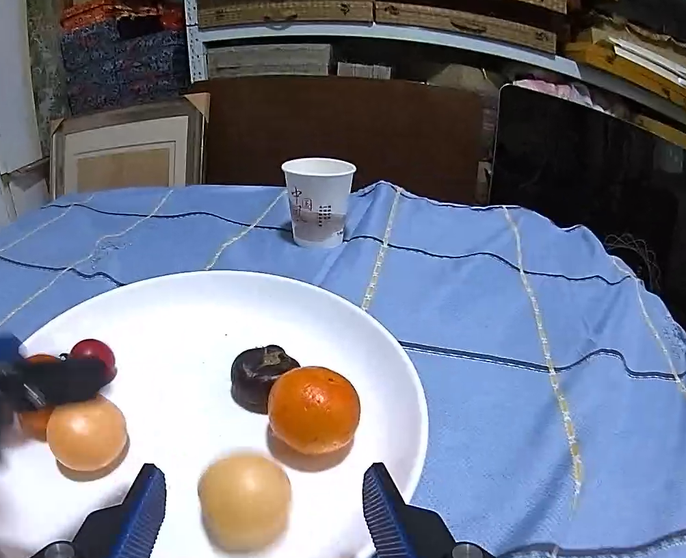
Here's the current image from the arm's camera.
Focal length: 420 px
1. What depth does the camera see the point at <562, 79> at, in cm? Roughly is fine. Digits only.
108
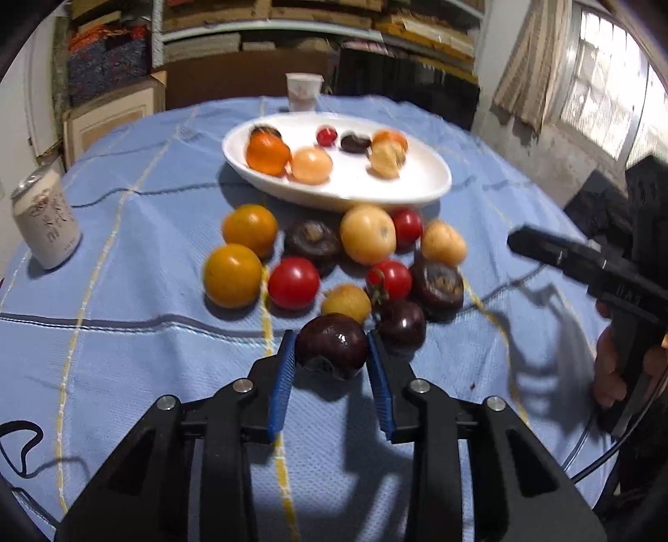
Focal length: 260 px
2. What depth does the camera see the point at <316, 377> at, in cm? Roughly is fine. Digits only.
13
